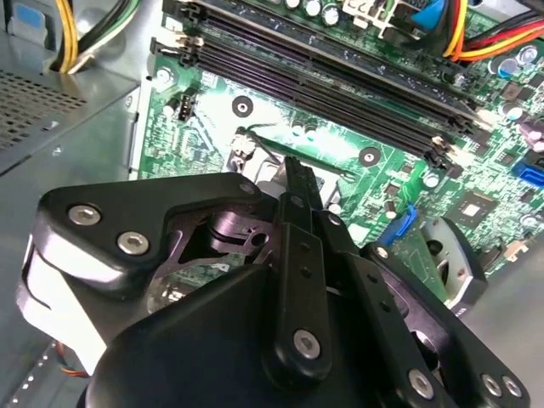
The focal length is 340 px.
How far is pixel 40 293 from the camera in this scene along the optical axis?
7.4cm

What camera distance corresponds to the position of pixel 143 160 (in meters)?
0.206

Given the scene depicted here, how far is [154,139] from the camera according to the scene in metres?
0.197

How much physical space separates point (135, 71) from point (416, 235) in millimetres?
179

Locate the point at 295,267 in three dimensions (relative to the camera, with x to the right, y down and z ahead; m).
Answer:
(0.006, 0.016, 0.083)

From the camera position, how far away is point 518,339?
0.750 ft

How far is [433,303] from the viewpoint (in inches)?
4.11

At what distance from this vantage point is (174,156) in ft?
0.662

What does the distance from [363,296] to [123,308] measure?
0.056m

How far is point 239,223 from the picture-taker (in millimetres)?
110

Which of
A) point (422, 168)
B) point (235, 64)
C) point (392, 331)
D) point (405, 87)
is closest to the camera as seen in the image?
point (392, 331)

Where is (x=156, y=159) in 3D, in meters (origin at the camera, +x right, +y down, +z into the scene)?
(-0.070, -0.026, 0.204)

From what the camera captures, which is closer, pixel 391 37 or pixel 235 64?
pixel 391 37

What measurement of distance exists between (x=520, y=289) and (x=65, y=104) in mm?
285

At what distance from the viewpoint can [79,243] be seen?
64 mm

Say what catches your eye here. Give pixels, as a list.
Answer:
- cables [489,38]

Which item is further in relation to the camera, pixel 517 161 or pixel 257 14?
pixel 517 161
